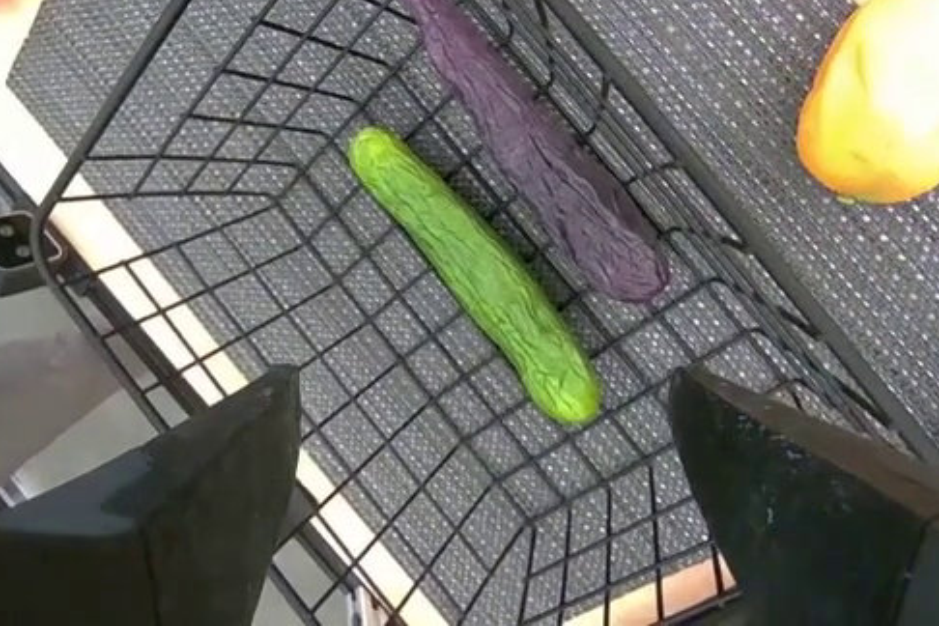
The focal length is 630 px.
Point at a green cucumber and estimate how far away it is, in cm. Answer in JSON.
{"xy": [499, 294], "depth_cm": 28.2}
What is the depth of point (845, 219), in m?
0.255
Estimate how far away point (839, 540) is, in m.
0.069
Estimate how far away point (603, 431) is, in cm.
31.6
